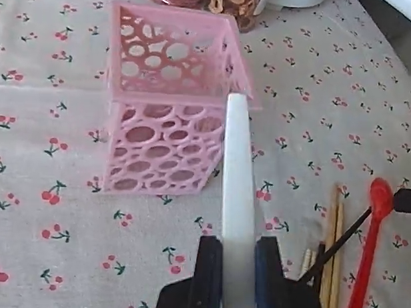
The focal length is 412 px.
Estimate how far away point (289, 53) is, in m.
0.423
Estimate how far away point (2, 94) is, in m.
0.263
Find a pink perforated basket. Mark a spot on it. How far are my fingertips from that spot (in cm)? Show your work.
Where the fingertips would meet: pixel (236, 253), depth ~ 13.1 cm
Pink perforated basket: pixel (175, 101), depth ~ 18.7 cm
Forward = object depth - fingertip depth = 18.7 - 13.1 = 5.6 cm
Right of the fingertips ~ -2.8 cm
Down from the fingertips ~ -5.5 cm
Total distance = sqrt(forward**2 + right**2 + down**2) = sqrt(5.6**2 + (-2.8)**2 + (-5.5)**2) = 8.3 cm
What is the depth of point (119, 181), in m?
0.244
